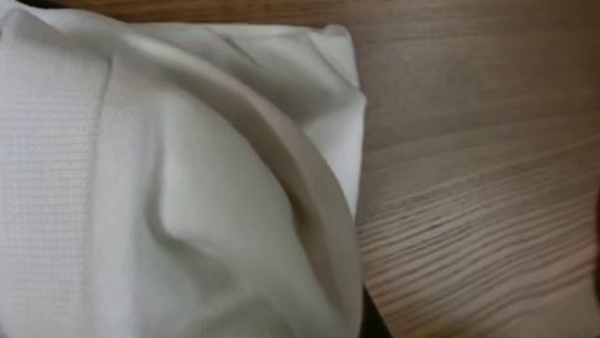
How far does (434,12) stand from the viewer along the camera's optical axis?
0.242m

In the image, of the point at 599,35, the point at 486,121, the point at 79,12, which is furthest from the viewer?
the point at 599,35

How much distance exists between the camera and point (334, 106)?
0.614 feet

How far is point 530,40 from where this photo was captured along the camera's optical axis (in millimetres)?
278

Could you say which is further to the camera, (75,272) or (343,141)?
(343,141)

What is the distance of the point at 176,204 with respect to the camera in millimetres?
78

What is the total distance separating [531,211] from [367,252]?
156 millimetres

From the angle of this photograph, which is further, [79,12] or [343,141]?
[343,141]

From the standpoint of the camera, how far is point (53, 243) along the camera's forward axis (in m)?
0.075

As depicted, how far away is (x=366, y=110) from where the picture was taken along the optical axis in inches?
9.40

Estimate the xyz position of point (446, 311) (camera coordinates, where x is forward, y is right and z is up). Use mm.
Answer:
(301, 112, -108)

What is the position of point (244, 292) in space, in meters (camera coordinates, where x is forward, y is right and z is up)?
(0.078, -0.010, -0.023)

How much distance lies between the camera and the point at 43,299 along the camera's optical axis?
0.077 meters

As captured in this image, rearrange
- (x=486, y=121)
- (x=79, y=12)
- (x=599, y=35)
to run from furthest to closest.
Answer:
(x=599, y=35), (x=486, y=121), (x=79, y=12)

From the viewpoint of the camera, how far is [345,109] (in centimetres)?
18.9

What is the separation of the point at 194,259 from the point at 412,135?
20.3cm

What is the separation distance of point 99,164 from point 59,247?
16 millimetres

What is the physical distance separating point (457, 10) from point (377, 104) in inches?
3.32

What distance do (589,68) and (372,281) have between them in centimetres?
25.1

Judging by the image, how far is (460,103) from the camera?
10.40 inches

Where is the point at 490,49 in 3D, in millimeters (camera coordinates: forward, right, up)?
(265, 133, 83)

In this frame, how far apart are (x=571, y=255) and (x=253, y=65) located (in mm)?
344
